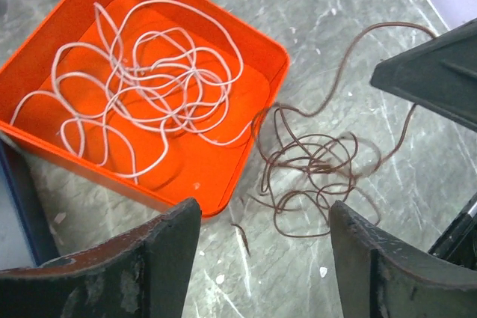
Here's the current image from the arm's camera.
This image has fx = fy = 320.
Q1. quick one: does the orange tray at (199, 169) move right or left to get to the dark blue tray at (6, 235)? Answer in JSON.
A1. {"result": "left"}

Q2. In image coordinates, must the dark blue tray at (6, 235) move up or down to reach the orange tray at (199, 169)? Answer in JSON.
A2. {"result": "up"}

